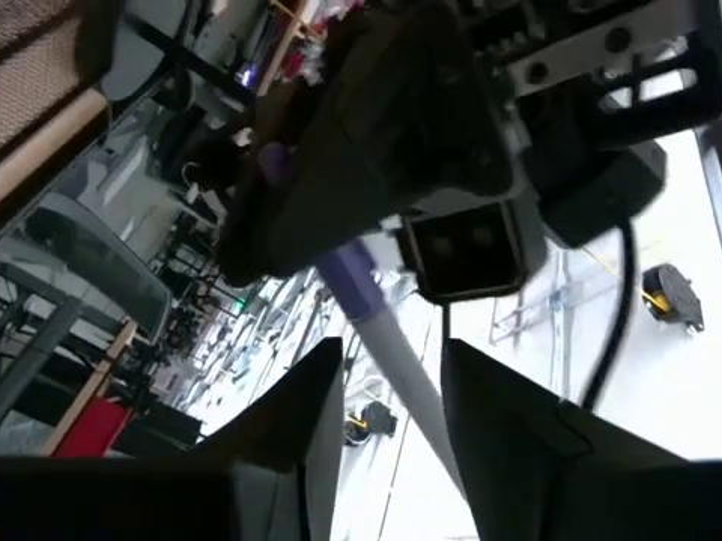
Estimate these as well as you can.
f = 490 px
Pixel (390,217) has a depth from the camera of 12.9cm.
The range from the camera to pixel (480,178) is 14.2cm.
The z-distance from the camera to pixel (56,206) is 137.6cm.
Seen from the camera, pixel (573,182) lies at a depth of 22.6cm.
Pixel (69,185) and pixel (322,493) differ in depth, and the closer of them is pixel (322,493).
